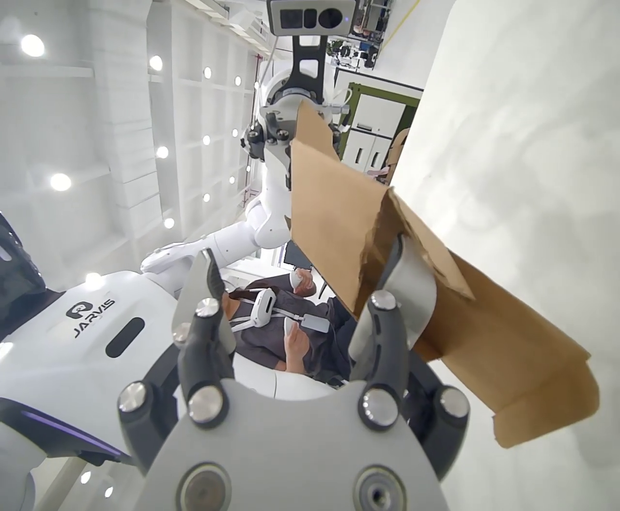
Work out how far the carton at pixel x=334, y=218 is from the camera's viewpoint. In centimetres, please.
12.2 cm.
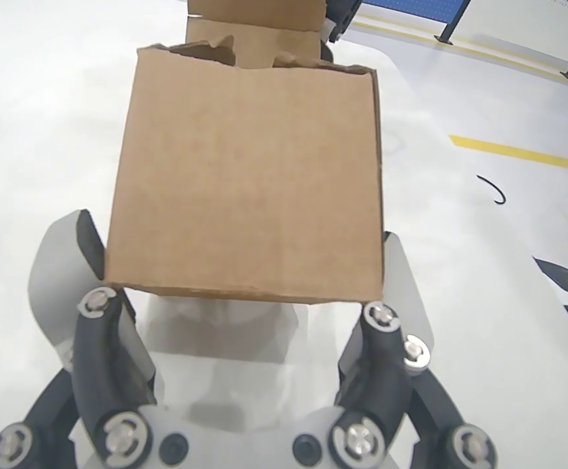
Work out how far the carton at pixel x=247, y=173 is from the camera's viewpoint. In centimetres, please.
9.7 cm.
